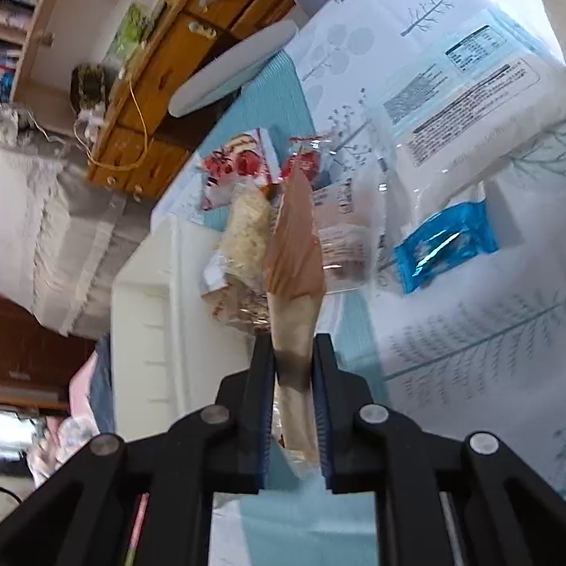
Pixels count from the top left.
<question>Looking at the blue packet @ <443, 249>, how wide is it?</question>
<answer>The blue packet @ <443, 249>: about 37 millimeters.</answer>
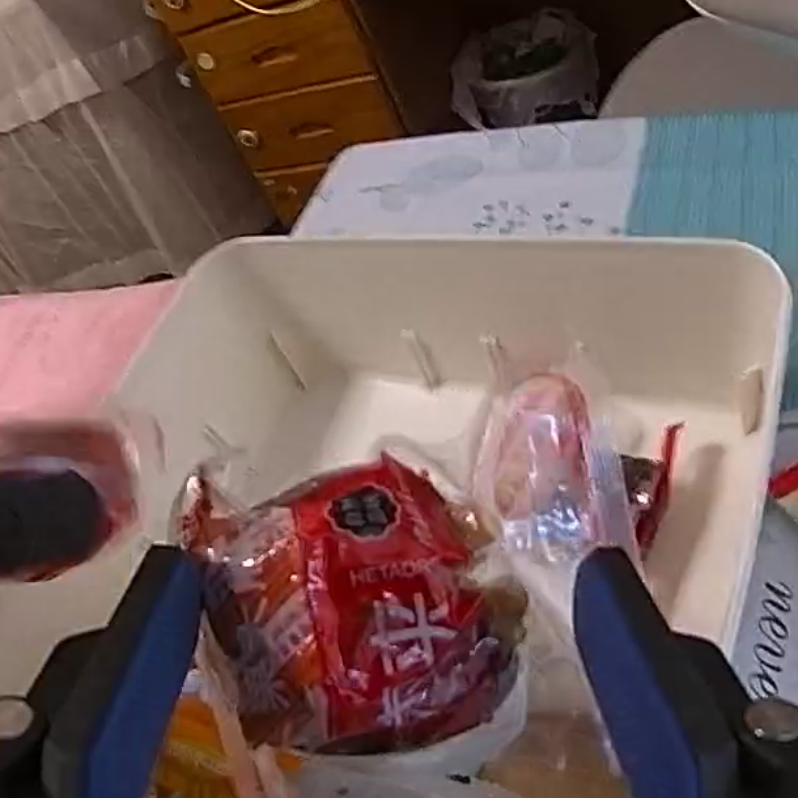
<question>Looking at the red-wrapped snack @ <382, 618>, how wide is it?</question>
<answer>The red-wrapped snack @ <382, 618>: about 48 millimeters.</answer>
